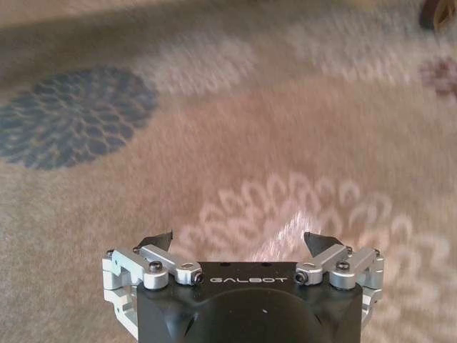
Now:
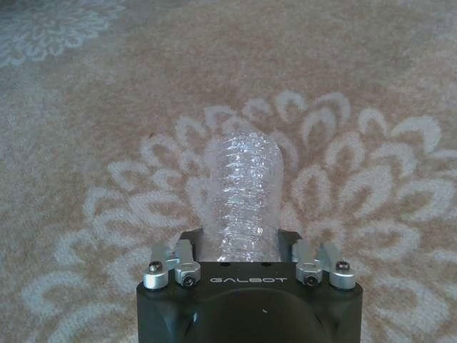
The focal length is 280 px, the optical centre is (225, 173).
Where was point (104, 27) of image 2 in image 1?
[235, 80]
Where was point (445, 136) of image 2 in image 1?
[451, 256]
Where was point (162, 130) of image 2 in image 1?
[258, 178]
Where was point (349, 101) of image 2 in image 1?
[392, 204]
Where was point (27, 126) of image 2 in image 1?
[173, 142]
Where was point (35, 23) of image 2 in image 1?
[187, 59]
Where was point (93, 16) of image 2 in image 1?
[230, 67]
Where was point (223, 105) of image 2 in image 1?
[303, 175]
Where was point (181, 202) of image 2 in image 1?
[258, 232]
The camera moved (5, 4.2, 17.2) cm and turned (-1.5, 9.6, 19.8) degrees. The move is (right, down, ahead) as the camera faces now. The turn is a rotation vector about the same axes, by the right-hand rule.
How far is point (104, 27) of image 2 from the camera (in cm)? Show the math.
Same point in image 1: (235, 80)
Lens distortion: small
Without the rotation = (235, 80) rotated by (1.5, -9.6, -19.8) degrees = (154, 81)
Disparity in y = 81 − 27 = 54 px
Pixels from centre = 81 − 173 = -92 px
Depth = (focal length × move down − pixels from centre × move ahead) ÷ disparity = (280 × 4.2 − (-92) × 17.2) ÷ 54 = (1176 − (-1582.4)) ÷ 54 = 2758.4 ÷ 54 = 51.1 cm
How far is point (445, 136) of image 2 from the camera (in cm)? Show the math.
Same point in image 1: (451, 256)
Lens distortion: small
Without the rotation = (451, 256) rotated by (1.5, -9.6, -19.8) degrees = (393, 175)
Disparity in x = 393 − 445 = -52 px
Pixels from centre = 393 − 225 = 168 px
Depth = (focal length × move right − pixels from centre × move ahead) ÷ disparity = (280 × 5 − 168 × 17.2) ÷ (-52) = (1400 − 2889.6) ÷ (-52) = -1489.6 ÷ (-52) = 28.6 cm
